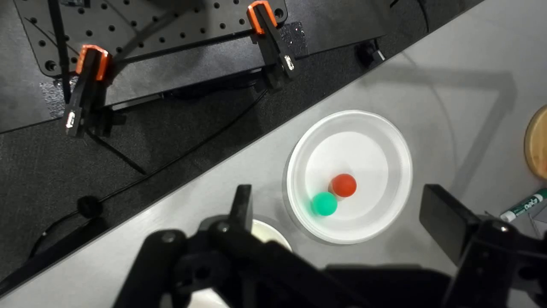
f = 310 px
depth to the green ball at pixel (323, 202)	0.496 m
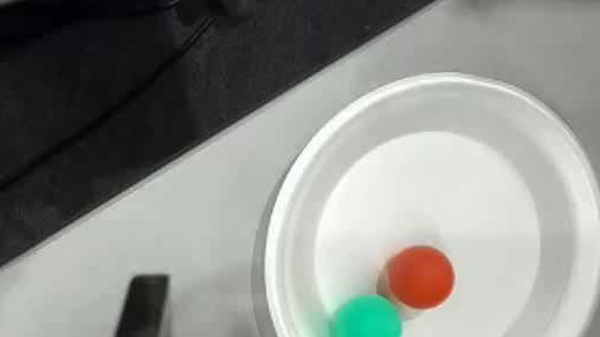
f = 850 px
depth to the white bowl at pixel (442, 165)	0.533 m
